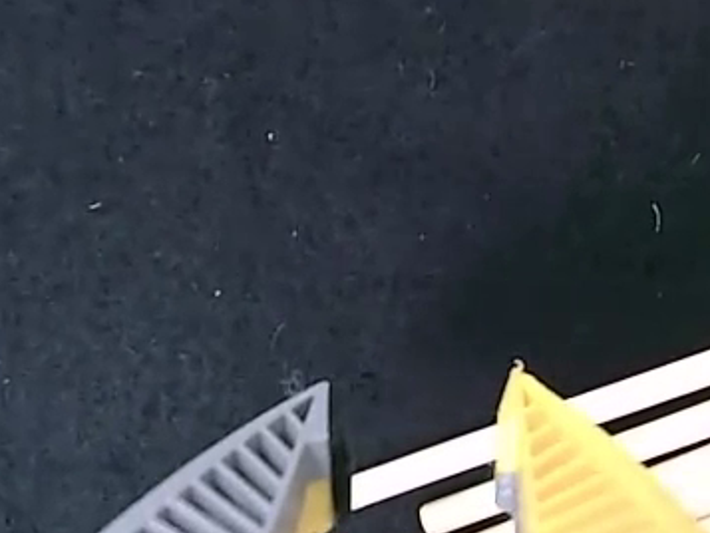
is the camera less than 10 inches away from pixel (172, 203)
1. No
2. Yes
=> 2
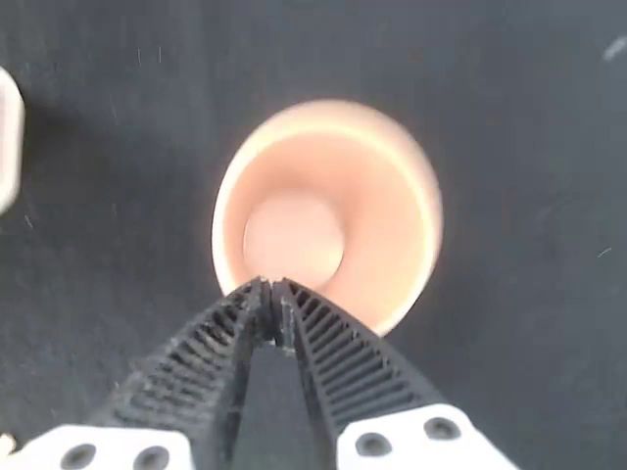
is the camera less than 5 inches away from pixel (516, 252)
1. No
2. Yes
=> 1
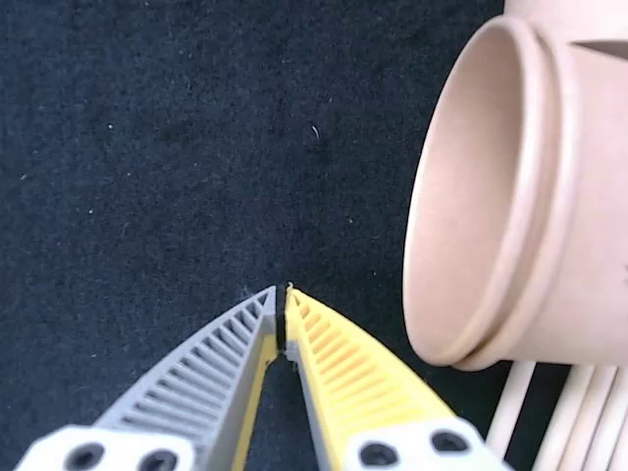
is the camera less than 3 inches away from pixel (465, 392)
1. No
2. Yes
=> 1
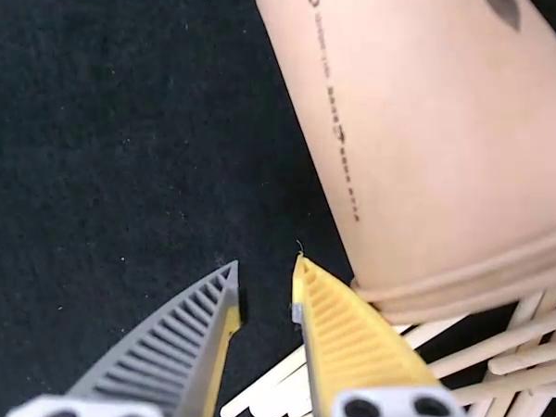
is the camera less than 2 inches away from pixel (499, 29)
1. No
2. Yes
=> 1
